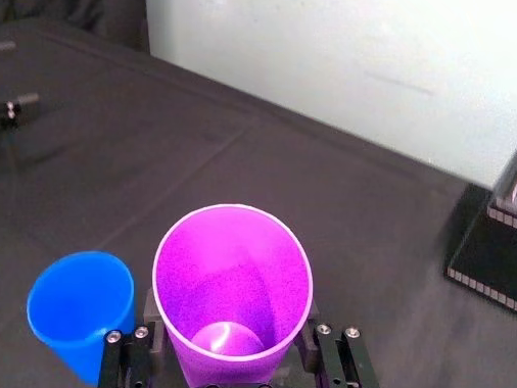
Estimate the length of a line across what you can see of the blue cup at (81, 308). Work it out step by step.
True span ≈ 6.5 cm
Edge pixels: (54, 350), (116, 257)
Span in pixels = √((116 - 54)² + (350 - 257)²) = 112 px
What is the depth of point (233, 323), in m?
0.208
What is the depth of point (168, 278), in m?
0.169
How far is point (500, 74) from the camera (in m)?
0.585
